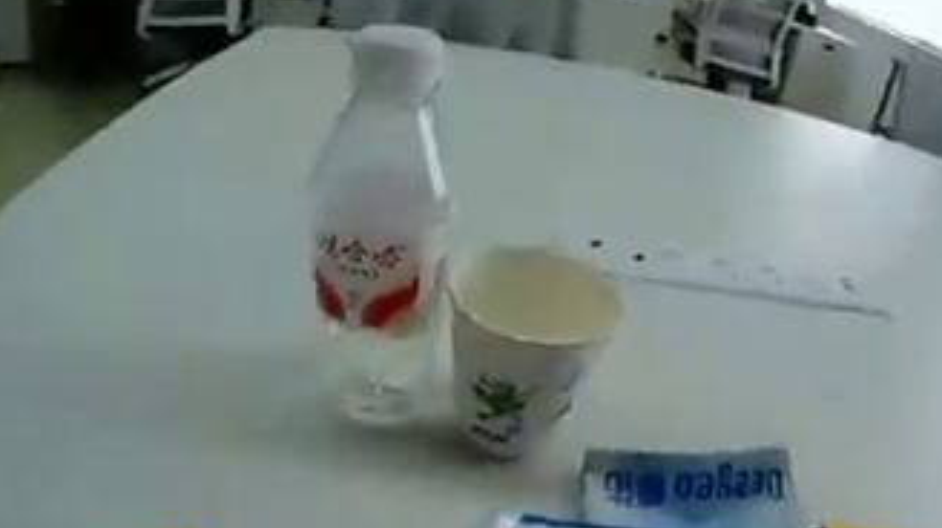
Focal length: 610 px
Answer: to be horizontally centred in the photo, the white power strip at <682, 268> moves left.
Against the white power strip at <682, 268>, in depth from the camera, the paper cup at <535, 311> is closer.
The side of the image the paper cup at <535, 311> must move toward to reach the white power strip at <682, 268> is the right.
